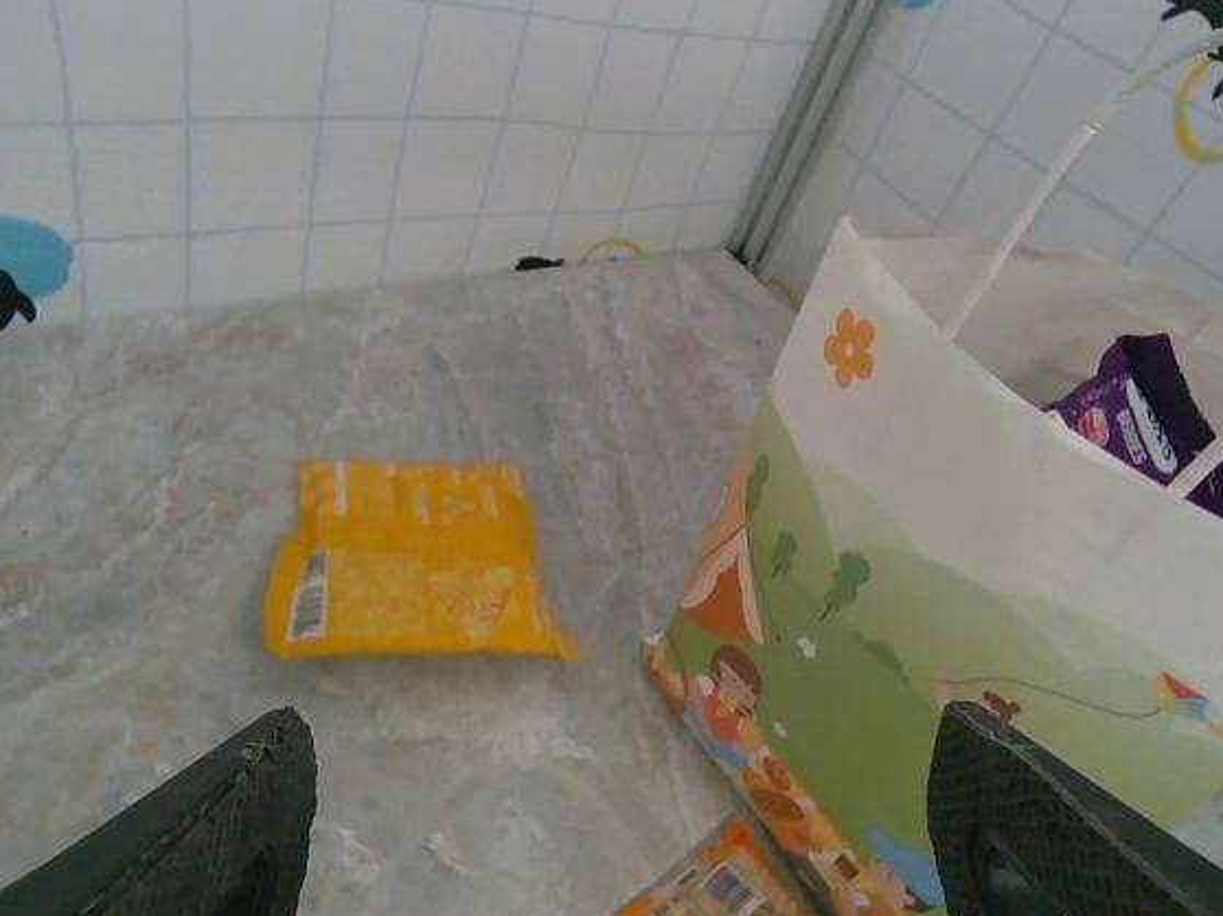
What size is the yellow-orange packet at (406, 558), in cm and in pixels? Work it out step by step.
Actual size ≈ 13.0 cm
Opposite edges: (275, 558), (538, 560)
Size in pixels = √((538 - 275)² + (560 - 558)²) = 263 px
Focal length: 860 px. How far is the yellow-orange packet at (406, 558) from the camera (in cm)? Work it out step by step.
Distance from the camera = focal length · actual size / size in pixels = 860 · 13.0 / 263 = 42.5 cm
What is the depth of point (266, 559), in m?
0.43
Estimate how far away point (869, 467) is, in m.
0.29
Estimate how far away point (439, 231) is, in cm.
65.5
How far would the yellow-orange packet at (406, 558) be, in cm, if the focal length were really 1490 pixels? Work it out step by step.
Distance from the camera = focal length · actual size / size in pixels = 1490 · 13.0 / 263 = 73.7 cm
